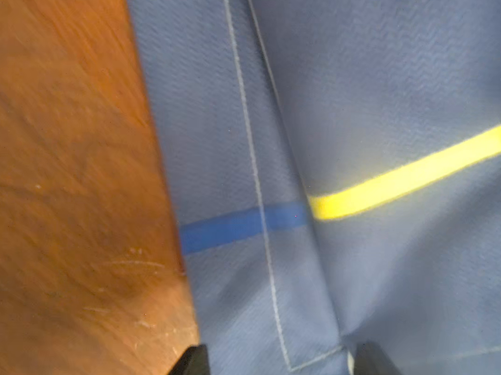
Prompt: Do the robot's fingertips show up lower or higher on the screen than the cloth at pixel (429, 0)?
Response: lower

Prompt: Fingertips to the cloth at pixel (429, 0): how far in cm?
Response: 9.9cm

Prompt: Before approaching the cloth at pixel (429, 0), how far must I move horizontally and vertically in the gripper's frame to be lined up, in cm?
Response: 3.6cm to the right / 8.8cm up

